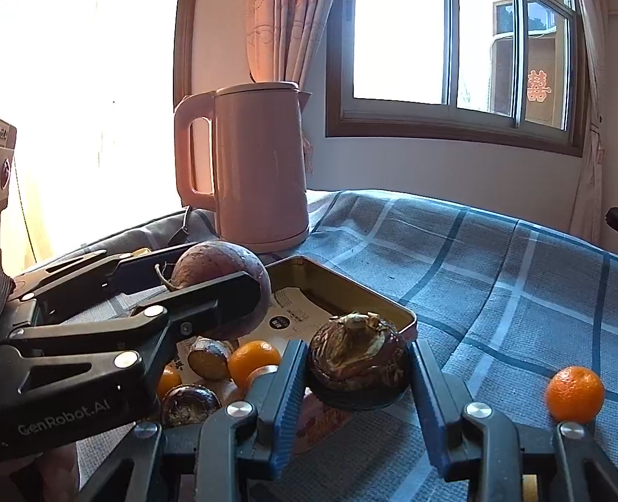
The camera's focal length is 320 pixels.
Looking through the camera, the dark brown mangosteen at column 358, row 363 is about 4.0 inches away.
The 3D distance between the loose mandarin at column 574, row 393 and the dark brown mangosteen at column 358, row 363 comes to 6.9 inches.
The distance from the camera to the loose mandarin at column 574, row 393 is 5.7 inches.
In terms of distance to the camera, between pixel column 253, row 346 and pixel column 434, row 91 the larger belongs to pixel column 434, row 91.
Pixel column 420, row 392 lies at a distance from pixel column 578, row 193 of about 96.6 inches.
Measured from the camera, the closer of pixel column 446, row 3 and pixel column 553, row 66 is pixel column 446, row 3.
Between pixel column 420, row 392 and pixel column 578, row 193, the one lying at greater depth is pixel column 578, row 193.
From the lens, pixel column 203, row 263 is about 5.6 inches away.
